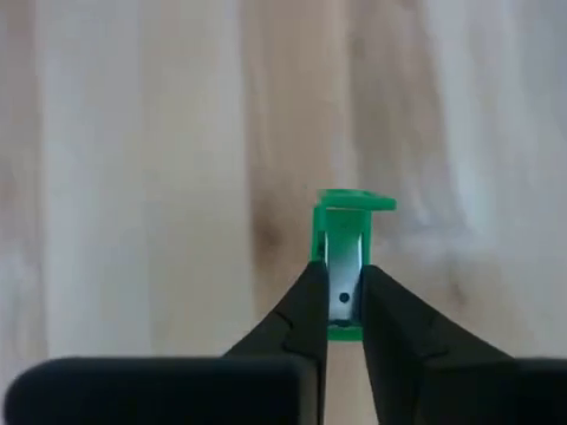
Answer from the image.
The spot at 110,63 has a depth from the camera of 167 millimeters.
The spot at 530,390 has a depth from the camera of 34 millimeters.
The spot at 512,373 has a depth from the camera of 36 millimeters.
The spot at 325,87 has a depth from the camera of 152 millimeters.
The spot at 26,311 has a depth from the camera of 167 millimeters.
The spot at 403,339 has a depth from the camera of 65 millimeters.
